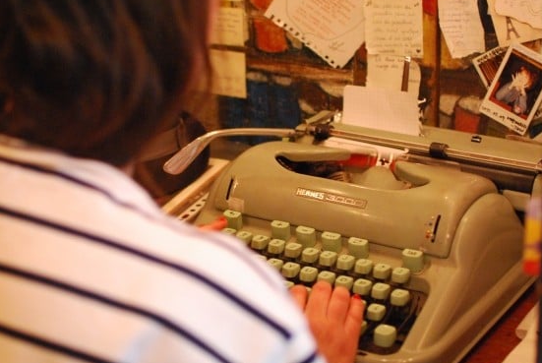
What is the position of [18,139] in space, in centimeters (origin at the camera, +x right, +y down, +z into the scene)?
(-20, -3, 68)

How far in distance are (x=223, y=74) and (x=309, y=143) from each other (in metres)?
0.37

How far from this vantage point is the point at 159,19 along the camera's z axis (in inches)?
25.9

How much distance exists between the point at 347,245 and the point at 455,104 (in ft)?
1.47

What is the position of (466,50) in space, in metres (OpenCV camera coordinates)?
(0.34, -0.23, 1.54)

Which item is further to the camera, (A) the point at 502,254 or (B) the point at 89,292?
(A) the point at 502,254

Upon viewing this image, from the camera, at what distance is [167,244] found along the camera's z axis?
620mm

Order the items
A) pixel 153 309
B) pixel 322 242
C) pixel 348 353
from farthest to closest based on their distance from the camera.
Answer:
pixel 322 242, pixel 348 353, pixel 153 309

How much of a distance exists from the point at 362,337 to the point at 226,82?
2.71 ft

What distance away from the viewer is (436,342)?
1.11m

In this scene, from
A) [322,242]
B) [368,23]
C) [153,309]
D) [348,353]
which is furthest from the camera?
[368,23]

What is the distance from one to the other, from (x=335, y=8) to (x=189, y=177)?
42 cm

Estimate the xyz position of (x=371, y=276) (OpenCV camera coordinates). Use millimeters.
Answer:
(138, 132, 1235)

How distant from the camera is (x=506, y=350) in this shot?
1186 mm

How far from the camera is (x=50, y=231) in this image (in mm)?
627

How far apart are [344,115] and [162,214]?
0.95 meters

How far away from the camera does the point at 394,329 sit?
112 centimetres

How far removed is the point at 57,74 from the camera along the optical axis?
2.12ft

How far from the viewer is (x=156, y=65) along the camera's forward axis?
678 millimetres

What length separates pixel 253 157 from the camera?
142 centimetres

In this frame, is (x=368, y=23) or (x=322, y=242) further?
(x=368, y=23)

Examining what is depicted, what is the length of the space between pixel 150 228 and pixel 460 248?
0.68m

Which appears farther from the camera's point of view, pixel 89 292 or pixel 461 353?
pixel 461 353
